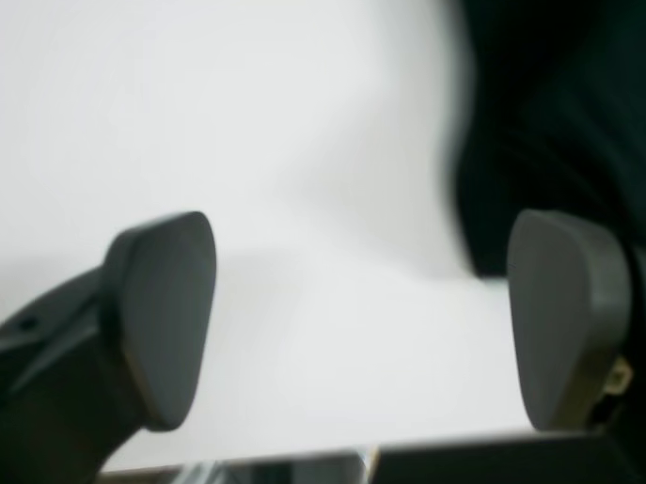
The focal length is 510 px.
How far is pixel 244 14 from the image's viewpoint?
210 millimetres

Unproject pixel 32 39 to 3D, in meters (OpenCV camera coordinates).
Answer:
(-0.128, -0.090, 0.248)

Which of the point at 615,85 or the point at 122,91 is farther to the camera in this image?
the point at 122,91

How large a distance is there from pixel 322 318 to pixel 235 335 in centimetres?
4.8

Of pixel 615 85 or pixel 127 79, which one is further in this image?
pixel 127 79

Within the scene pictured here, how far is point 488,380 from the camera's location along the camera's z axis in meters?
0.207

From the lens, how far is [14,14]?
24.7cm

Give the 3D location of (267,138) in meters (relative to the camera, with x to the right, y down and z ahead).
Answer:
(-0.022, -0.043, 0.221)

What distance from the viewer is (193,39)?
0.222 m

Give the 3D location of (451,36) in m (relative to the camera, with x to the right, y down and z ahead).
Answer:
(0.046, -0.073, 0.182)

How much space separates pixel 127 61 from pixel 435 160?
141 millimetres

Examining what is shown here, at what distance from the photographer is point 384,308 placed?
0.219m

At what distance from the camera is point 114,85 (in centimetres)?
24.1

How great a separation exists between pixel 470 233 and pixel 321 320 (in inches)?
3.16

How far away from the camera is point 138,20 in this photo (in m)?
0.228

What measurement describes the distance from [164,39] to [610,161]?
0.599 ft

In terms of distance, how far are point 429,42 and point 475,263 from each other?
8.4 centimetres

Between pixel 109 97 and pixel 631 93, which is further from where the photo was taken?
pixel 109 97

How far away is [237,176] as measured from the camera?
0.231 meters

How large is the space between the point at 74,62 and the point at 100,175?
0.050 meters

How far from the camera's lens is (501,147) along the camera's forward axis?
18.2 cm
